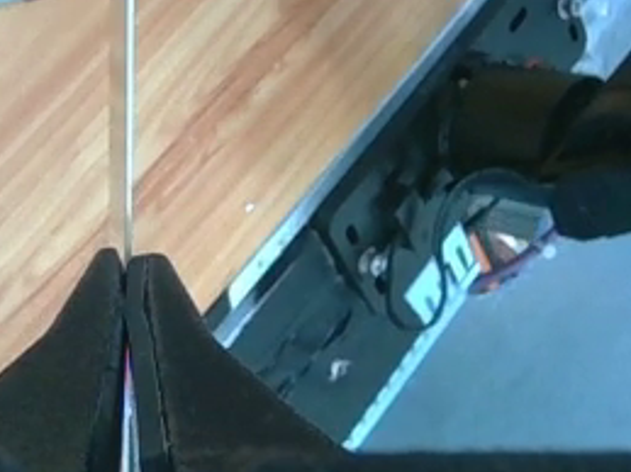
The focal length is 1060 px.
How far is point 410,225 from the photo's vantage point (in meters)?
0.50

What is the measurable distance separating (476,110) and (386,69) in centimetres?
4.4

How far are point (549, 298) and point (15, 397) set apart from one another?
22.01 inches

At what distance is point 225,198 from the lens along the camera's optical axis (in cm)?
42.8

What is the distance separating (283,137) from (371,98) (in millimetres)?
56

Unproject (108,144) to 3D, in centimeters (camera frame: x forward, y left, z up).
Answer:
(37.9, 7.6, 3.3)

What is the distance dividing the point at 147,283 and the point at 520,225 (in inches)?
18.15

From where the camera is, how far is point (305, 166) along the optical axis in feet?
1.50

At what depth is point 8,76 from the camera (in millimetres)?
342

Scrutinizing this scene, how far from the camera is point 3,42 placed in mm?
338

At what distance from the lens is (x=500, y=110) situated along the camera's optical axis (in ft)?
1.58

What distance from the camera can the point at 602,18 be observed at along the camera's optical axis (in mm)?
596

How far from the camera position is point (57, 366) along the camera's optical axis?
0.309 feet

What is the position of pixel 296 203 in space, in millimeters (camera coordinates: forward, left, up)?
(460, 10, 15)

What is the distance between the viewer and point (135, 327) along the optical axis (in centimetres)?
11.2

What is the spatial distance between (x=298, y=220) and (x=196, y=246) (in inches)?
2.30

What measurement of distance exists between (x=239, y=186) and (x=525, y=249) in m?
0.21

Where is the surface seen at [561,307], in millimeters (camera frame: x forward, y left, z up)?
(635, -136, -39)
